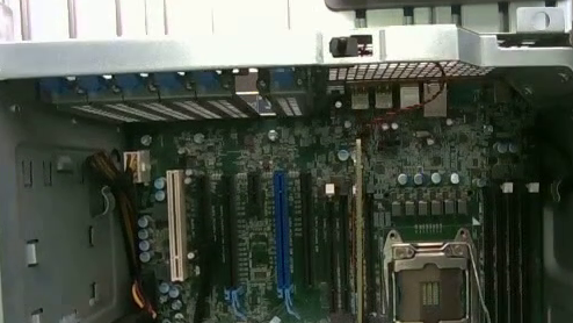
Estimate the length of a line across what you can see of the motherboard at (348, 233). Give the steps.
True span ≈ 30.5 cm
Opposite edges: (140, 250), (526, 220)
Span in the image = √((526 − 140)² + (250 − 220)²) = 387 px
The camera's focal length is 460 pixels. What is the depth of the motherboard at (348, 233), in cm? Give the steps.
Distance = focal length × true span / span in the image = 460 × 30.5 / 387 = 36.3 cm
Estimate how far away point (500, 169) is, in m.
0.36
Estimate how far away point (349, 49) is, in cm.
21.1
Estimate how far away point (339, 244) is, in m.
0.36
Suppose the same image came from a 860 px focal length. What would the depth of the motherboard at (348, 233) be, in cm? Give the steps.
Distance = focal length × true span / span in the image = 860 × 30.5 / 387 = 67.8 cm
